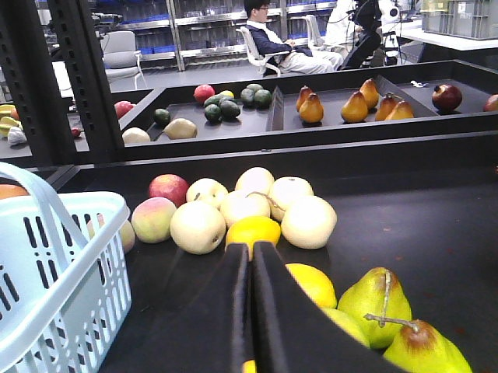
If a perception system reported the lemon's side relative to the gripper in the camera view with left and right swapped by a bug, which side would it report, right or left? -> left
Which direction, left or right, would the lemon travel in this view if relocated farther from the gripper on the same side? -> right
